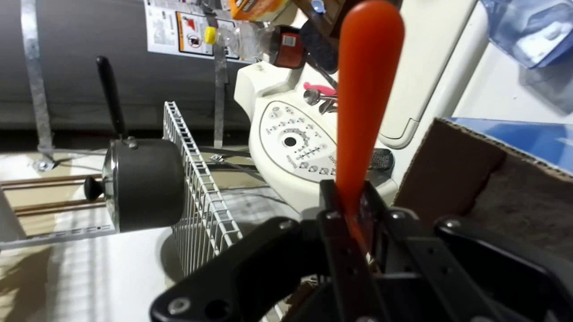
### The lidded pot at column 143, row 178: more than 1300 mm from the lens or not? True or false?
False

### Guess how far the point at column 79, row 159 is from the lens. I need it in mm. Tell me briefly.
Its depth is about 1046 mm.

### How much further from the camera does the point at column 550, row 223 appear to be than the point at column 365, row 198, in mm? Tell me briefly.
by 144 mm

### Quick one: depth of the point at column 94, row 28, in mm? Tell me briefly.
It's 991 mm away.

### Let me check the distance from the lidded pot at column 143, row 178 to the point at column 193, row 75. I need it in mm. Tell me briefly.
My estimate is 625 mm.

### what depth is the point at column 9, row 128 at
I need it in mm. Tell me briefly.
991 mm from the camera.

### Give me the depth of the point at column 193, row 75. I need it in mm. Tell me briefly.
Maybe 1135 mm.

